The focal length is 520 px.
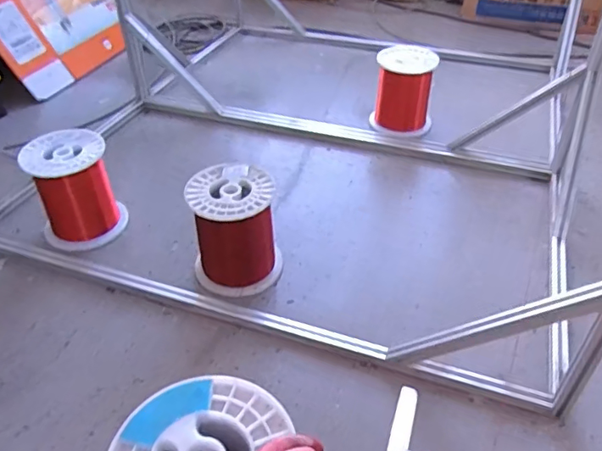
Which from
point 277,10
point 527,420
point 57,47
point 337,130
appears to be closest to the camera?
point 527,420

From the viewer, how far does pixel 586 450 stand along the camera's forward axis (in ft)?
3.000

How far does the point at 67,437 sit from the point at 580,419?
0.930 meters

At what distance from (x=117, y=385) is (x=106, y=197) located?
19.73 inches

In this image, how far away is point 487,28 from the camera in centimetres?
259.1

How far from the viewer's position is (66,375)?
1036 mm

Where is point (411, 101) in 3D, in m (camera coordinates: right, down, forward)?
(0.359, -0.403, 1.691)

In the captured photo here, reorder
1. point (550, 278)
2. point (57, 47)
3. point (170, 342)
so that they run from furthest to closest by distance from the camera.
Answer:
point (57, 47)
point (550, 278)
point (170, 342)

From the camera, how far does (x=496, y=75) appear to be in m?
2.213

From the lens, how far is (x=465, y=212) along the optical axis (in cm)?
142.0

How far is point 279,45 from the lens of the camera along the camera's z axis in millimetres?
2282

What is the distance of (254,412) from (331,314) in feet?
2.157

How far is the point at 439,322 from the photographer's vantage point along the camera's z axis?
1130mm

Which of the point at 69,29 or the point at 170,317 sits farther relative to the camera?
the point at 69,29

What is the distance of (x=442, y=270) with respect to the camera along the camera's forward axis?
1.261 meters

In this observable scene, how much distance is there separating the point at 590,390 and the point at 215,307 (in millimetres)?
772

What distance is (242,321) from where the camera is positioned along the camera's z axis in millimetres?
1133

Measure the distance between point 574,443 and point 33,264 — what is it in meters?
1.225

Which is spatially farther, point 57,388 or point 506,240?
point 506,240

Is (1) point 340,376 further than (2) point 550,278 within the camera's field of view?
No

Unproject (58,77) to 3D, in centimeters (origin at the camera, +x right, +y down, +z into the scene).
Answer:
(-90.6, -55.4, 195.2)

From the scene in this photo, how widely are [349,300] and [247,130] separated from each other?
82.8 cm

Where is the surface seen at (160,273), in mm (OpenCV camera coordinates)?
(-346, 118, 1286)
